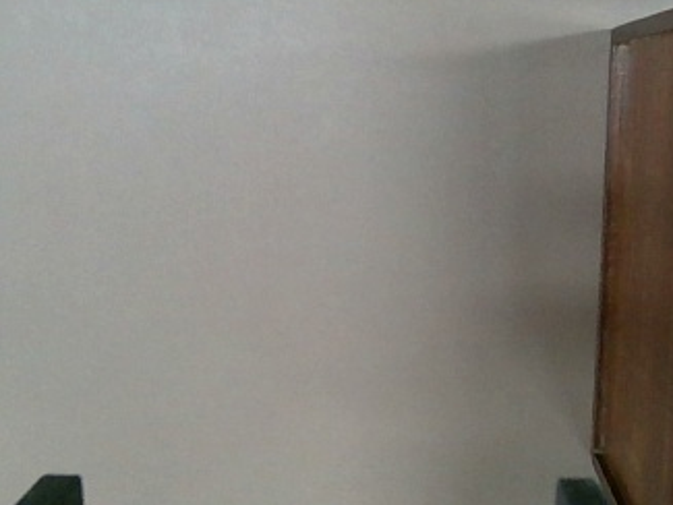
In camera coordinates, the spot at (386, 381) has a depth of 67.8 cm.
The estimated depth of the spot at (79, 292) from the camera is 69.7 cm.
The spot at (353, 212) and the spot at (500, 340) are 16.0 cm apart.
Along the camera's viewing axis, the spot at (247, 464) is 70.9 cm out.
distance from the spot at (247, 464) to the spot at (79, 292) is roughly 20.7 cm
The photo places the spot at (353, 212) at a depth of 65.2 cm.
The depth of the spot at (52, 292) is 70.0 cm.
